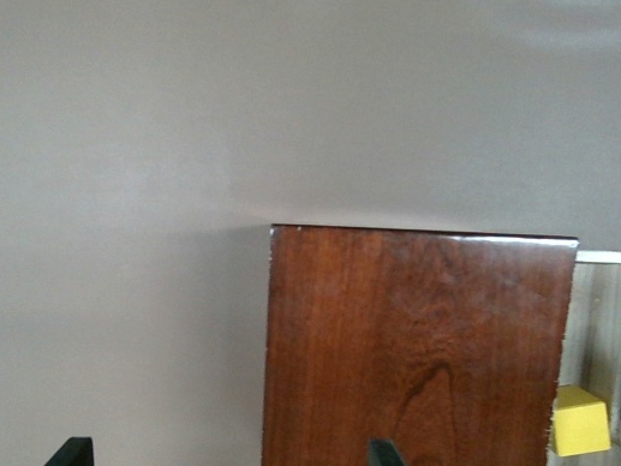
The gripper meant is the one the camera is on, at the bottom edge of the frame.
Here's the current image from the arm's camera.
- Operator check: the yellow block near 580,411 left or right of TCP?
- Right
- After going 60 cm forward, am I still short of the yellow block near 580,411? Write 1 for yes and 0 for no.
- 0
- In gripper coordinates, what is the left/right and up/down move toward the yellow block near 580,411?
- 31.7 cm right, then 8.0 cm down
